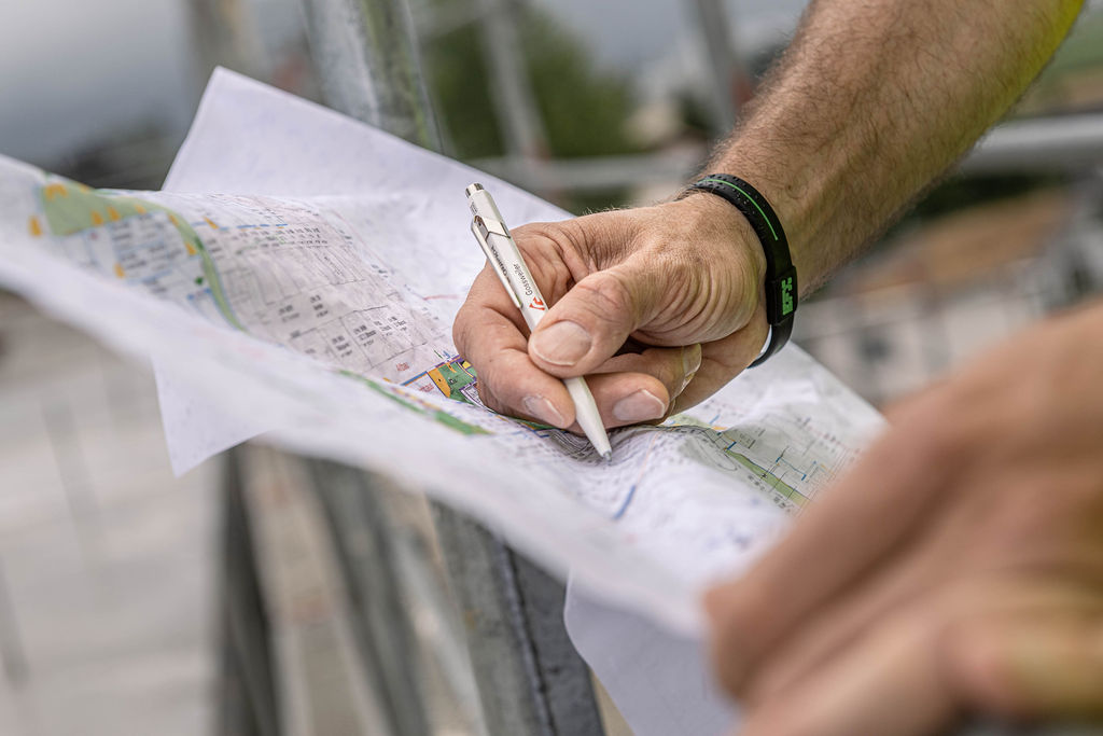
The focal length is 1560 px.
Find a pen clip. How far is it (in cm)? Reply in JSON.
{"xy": [490, 253], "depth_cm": 62.7}
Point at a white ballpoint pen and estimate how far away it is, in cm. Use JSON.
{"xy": [529, 302], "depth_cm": 61.3}
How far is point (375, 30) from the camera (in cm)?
70.5
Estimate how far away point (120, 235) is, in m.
0.520
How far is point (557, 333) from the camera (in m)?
0.581
